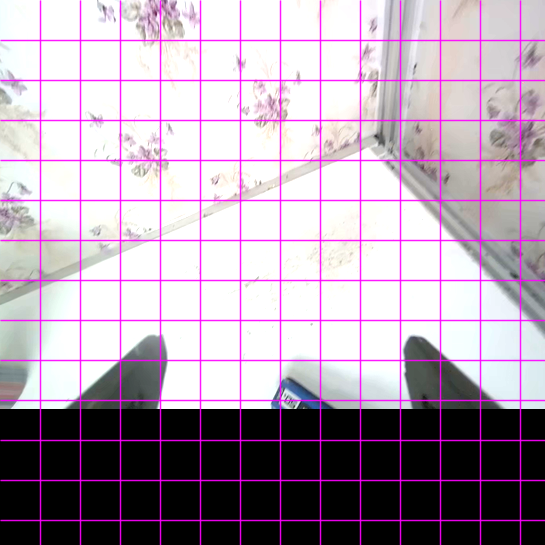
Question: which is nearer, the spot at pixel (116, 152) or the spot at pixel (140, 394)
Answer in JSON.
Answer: {"result": "spot at pixel (140, 394)"}

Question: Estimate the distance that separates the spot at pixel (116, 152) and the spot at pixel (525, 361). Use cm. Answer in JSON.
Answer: {"result_cm": 56.2}

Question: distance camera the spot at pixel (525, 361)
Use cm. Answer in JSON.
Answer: {"result_cm": 26.3}

